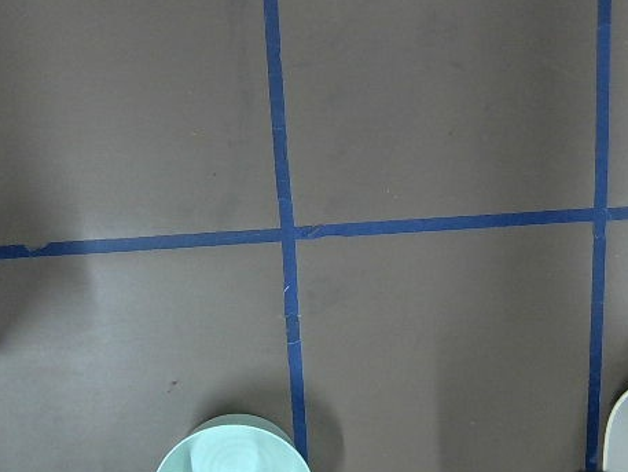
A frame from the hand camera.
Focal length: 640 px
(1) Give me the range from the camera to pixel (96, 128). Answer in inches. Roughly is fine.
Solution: 18
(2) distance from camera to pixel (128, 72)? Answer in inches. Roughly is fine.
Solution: 18
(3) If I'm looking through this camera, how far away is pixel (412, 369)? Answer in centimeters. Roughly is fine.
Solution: 49
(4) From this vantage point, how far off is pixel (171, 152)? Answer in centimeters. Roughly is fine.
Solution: 46
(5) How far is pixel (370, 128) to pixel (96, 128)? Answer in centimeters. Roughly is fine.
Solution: 19
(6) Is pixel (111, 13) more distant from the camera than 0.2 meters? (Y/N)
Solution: Y
